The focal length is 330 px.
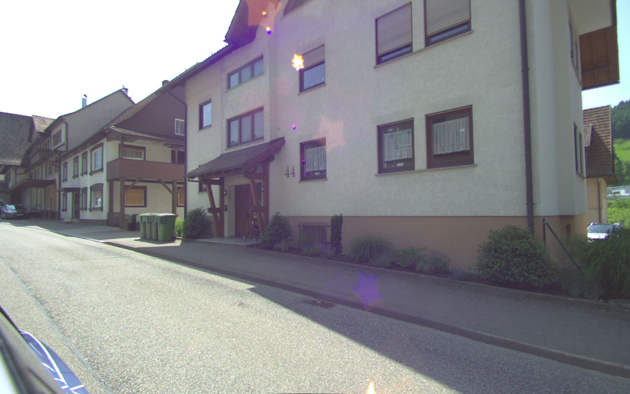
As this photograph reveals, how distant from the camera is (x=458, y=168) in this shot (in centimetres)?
717

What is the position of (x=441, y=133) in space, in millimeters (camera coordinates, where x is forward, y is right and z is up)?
(7595, 3048, 1409)

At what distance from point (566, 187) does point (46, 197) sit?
45.0 metres

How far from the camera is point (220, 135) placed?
14.0 metres

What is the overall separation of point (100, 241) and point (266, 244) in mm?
9505

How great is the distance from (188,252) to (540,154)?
964cm

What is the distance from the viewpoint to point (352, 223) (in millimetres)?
9110

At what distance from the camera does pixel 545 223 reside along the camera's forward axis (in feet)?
20.2

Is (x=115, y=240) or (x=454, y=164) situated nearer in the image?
(x=454, y=164)

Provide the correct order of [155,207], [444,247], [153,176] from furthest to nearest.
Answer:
[155,207]
[153,176]
[444,247]

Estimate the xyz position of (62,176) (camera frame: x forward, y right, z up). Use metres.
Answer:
(30.68, -23.16, 1.80)

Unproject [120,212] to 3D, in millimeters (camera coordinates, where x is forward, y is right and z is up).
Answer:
(21669, -12549, -1096)

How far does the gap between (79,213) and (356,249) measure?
84.8ft

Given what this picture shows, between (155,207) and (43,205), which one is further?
(43,205)

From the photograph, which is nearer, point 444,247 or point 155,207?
point 444,247

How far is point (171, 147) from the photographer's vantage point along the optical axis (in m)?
23.1

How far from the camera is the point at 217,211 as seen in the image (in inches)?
507

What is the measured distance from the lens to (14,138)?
4797cm

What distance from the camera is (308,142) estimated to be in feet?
33.8

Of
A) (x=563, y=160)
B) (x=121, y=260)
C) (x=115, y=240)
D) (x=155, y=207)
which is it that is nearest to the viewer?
(x=563, y=160)

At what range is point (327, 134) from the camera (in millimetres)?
9789

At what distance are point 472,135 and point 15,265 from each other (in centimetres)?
1144

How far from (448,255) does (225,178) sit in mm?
7506
